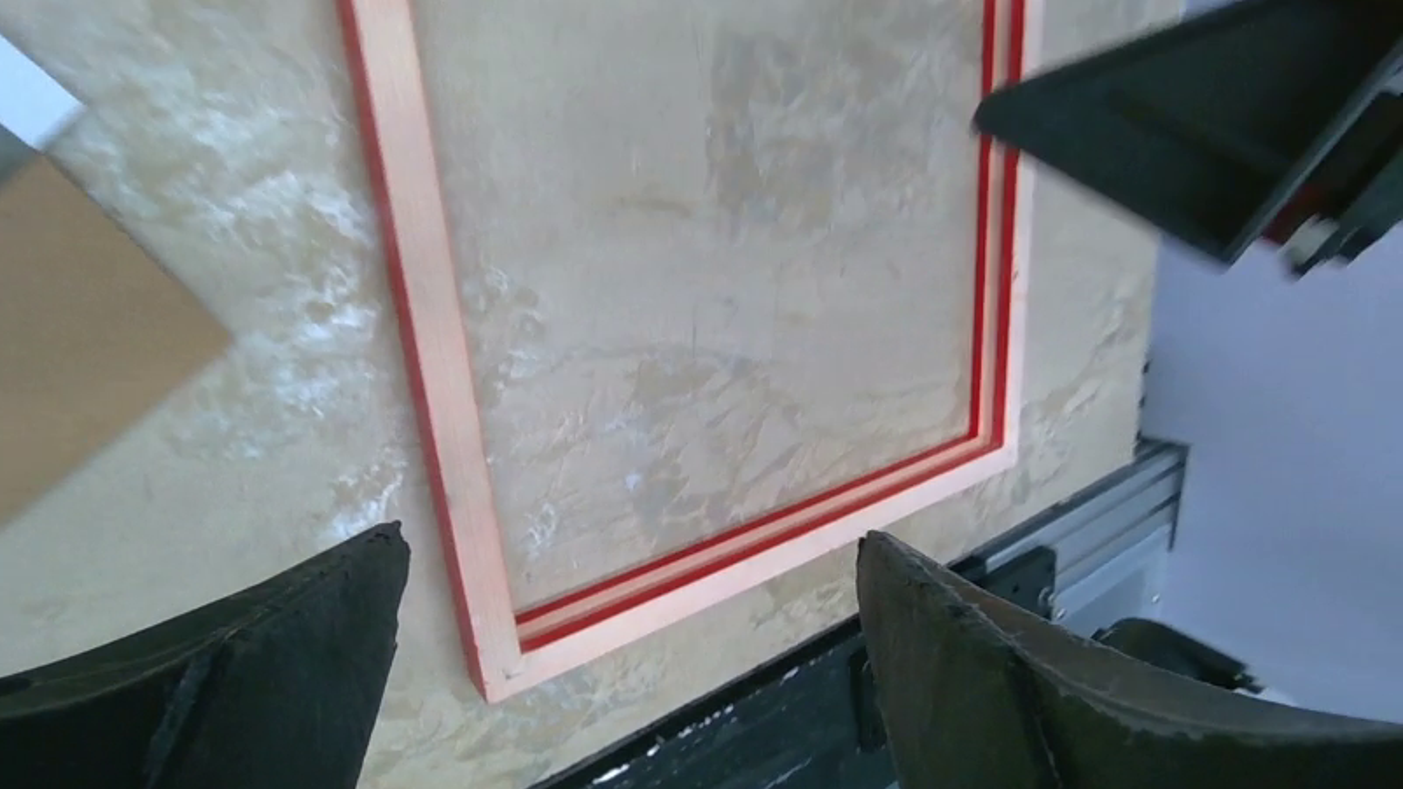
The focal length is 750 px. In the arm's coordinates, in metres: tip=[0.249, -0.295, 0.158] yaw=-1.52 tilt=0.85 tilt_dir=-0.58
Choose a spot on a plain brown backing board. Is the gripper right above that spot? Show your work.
Plain brown backing board: at (65, 331)
Where the gripper would land: (438, 433)
Offset right in the image ≈ -0.094 m
Offset up in the image ≈ 0.036 m
Image right, in the arm's axes = (cos(yaw), sin(yaw)) = (cos(-1.52), sin(-1.52)) = (0.051, -0.999)
Image up, in the arm's axes = (-sin(yaw), cos(yaw)) = (0.999, 0.051)
Move = offset right × image right + offset up × image up = -0.094 × (0.051, -0.999) + 0.036 × (0.999, 0.051) = (0.031, 0.096) m
Target = tip + move = (0.249, -0.295) + (0.031, 0.096) = (0.280, -0.199) m
Length of the move = √(0.031² + 0.096²) = 0.101 m
Lined up (within 0.02 m)? 0.101 ≥ 0.02, so no
